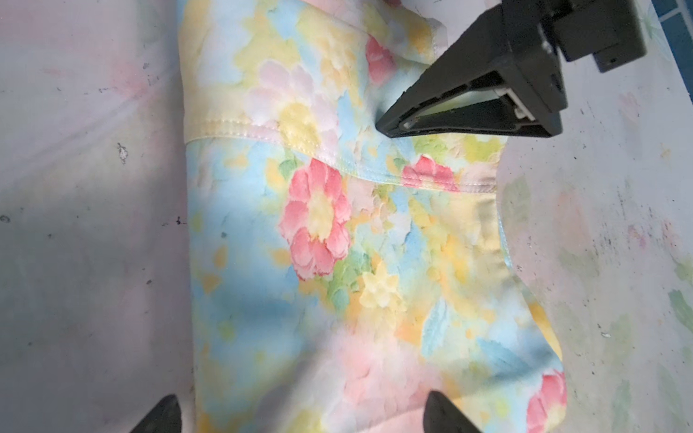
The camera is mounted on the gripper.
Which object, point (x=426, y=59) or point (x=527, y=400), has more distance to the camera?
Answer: Point (x=426, y=59)
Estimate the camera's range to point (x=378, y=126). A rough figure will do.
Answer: 156 mm
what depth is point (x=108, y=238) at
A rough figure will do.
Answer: 116 mm
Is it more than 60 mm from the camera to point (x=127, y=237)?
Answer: Yes
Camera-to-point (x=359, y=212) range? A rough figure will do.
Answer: 146 mm
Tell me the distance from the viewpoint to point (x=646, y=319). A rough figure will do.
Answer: 323 mm
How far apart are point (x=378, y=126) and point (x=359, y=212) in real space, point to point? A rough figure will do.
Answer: 41 mm
